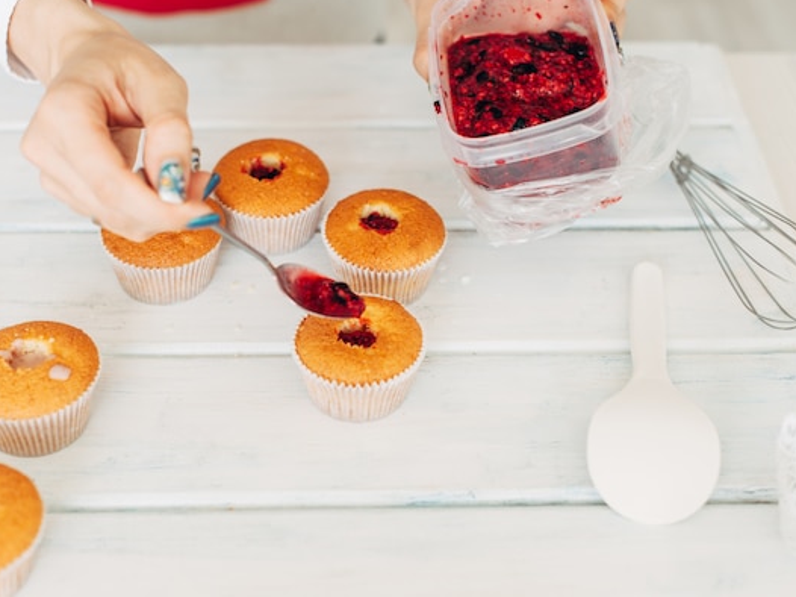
<question>For this image, determine the depth of the cupcake at 31,385. Measure in cm.</question>
<answer>80.8 centimeters</answer>
<question>What's the distance to the spoon with red jam at 304,284 from the camera position? Measure in cm.</question>
<answer>87.3 centimeters</answer>
<question>Tell me the distance between the camera and the white plastic spatula at 651,426. Measure in cm.</question>
<answer>81.7 centimeters</answer>
<question>How far does the camera sit from point 226,94? Measure in cm.</question>
<answer>105.4 centimeters</answer>
<question>How far away from the viewer does the white paper cupcake liner at 38,428 sit? Measure in cm.</question>
<answer>80.3 centimeters</answer>
